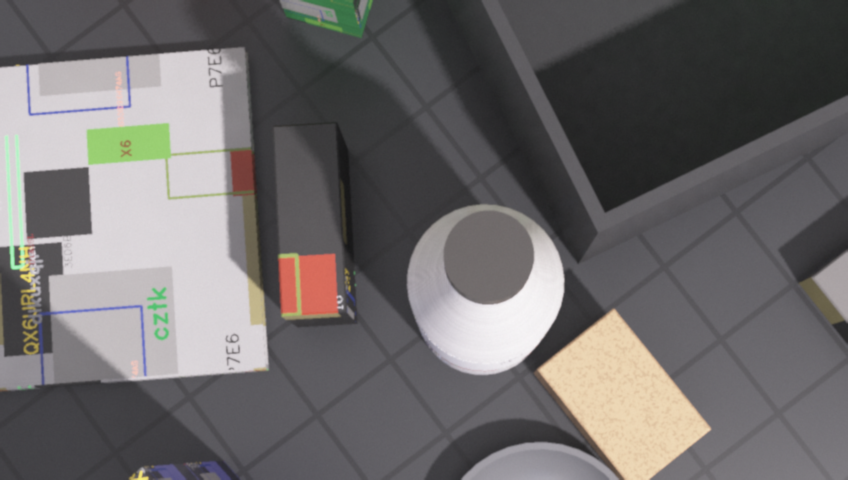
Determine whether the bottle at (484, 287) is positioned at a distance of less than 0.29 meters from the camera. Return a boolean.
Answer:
false
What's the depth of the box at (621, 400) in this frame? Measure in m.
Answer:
0.737 meters
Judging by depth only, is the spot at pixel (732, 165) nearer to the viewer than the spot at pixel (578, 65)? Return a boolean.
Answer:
true
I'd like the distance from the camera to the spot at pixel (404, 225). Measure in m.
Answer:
0.792 meters
